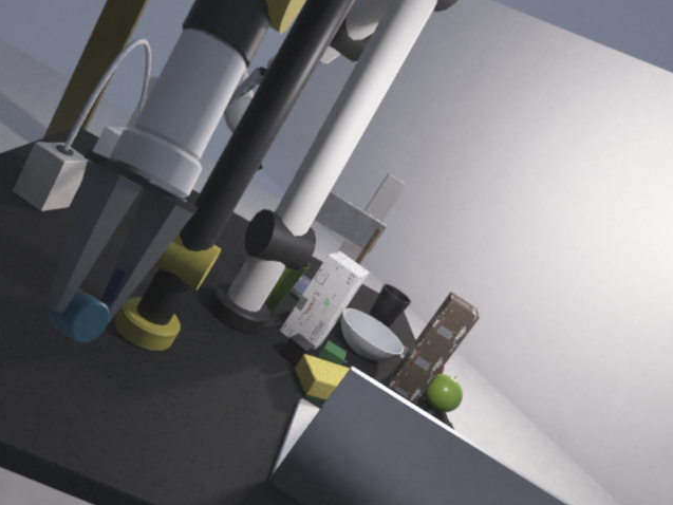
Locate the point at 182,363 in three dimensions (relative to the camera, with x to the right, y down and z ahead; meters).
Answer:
(-0.228, 0.165, 0.859)

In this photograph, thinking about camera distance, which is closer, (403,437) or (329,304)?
(403,437)

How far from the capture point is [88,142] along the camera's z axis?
57.93 inches

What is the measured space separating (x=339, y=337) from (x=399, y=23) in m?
0.661

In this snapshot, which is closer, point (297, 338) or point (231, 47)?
point (231, 47)

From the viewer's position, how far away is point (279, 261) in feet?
3.374

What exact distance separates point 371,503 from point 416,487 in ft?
0.208

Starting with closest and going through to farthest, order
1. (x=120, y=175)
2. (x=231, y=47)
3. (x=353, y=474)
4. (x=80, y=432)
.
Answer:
1. (x=120, y=175)
2. (x=231, y=47)
3. (x=80, y=432)
4. (x=353, y=474)

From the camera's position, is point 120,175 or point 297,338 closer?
point 120,175

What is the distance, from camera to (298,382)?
99.8cm

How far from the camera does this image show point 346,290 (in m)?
1.090

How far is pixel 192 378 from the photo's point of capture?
84.1 centimetres

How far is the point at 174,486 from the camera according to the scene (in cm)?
64.6

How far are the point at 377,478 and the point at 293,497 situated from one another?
0.116m

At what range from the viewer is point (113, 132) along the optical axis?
1.157m

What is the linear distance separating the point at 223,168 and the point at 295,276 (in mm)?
442

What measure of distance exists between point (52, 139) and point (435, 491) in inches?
45.33

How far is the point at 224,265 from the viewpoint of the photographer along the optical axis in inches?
50.00

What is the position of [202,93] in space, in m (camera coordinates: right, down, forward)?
(-0.090, -0.106, 0.389)

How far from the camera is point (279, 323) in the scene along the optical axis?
1.169 m

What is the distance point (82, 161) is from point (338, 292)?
20.47 inches

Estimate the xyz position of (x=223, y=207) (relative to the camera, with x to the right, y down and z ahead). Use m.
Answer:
(-0.154, -0.061, 0.791)

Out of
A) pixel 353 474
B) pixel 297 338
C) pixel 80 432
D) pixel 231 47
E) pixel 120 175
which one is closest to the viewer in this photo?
pixel 120 175
